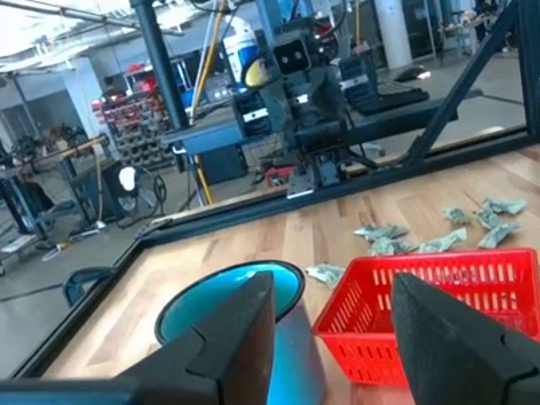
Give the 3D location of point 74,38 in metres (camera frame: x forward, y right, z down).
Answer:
(4.066, -1.774, -1.493)

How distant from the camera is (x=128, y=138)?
3.99 m

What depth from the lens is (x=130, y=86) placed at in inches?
156.78

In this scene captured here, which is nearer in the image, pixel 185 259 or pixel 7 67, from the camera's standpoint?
pixel 185 259

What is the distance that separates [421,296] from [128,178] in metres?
4.01

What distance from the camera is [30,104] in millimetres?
4068

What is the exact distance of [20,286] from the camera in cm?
300.4

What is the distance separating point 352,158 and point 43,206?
394.5cm

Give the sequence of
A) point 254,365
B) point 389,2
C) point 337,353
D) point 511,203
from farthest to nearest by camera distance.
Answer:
point 389,2
point 511,203
point 337,353
point 254,365

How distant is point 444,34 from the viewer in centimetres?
354.7

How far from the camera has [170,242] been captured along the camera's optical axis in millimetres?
749

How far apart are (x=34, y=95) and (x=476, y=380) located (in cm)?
476.1

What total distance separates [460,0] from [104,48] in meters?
3.13

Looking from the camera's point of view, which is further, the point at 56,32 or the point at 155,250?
the point at 56,32

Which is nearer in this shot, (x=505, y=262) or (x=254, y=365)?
(x=254, y=365)

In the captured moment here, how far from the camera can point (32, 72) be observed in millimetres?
4091

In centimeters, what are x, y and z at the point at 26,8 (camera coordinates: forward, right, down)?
(388.7, -210.2, -167.3)

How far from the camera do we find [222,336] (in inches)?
2.79

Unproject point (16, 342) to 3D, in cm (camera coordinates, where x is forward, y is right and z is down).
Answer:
(235.8, -135.2, 75.4)

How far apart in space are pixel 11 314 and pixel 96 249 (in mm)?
714

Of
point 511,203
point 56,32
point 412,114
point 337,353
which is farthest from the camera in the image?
point 56,32

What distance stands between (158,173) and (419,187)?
3.62 m

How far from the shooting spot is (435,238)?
49.5 centimetres
